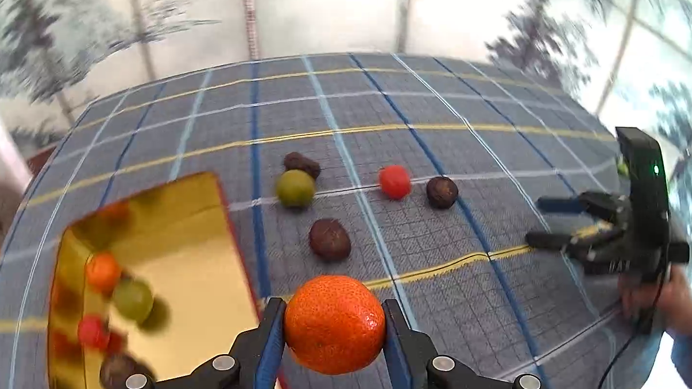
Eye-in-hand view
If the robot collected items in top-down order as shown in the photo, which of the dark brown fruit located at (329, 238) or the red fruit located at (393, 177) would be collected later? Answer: the dark brown fruit
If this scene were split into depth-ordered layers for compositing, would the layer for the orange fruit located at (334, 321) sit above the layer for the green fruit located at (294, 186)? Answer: yes
